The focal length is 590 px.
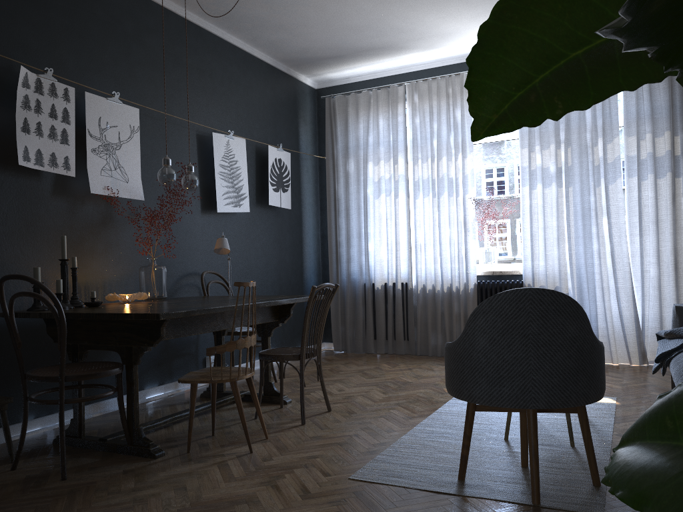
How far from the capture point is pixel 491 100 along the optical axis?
50 cm

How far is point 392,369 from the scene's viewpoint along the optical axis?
5.21 m

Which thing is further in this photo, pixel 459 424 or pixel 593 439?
pixel 459 424

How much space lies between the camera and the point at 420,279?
5.95m

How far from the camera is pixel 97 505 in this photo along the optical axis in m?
2.32

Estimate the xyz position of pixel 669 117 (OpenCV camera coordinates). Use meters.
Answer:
(2.77, -1.26, 5.01)

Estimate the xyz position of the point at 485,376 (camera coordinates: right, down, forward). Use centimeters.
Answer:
(55, 43, 228)

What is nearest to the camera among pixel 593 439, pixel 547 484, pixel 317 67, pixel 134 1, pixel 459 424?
pixel 547 484

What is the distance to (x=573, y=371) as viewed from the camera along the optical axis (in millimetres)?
2210

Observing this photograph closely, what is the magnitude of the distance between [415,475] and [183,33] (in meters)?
3.85

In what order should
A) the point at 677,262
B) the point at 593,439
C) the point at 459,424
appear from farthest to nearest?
the point at 677,262 → the point at 459,424 → the point at 593,439

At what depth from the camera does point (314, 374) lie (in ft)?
16.7

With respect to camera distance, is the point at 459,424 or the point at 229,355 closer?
the point at 459,424

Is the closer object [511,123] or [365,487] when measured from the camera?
[511,123]

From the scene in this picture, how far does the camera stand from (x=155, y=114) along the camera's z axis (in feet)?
14.5

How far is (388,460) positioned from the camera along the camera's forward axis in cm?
275

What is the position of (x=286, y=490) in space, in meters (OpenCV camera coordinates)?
(-0.23, 0.92, 2.42)

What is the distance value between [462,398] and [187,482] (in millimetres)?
1227

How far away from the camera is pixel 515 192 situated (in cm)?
594

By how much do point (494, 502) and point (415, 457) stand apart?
0.59 m

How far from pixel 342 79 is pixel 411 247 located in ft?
6.74

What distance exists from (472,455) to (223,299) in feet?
6.09

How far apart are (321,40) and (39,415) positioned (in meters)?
3.86
